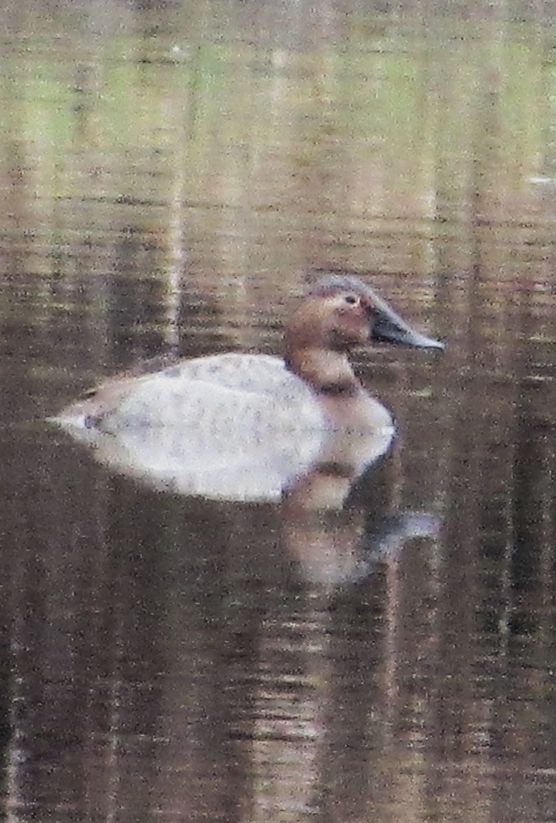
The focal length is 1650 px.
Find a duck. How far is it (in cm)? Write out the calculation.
Position in the image: (264, 376)
Endpoints: (54, 419), (443, 343)
Span in the image = sqrt((443 - 54)**2 + (419 - 343)**2) = 396 px
Real span ~ 39.0 cm
Depth = focal length * real span / span in the image = 1650 * 39.0 / 396 = 162.5 cm
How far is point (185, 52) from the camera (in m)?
1.619
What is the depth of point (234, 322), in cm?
161.8
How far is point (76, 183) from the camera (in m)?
1.625
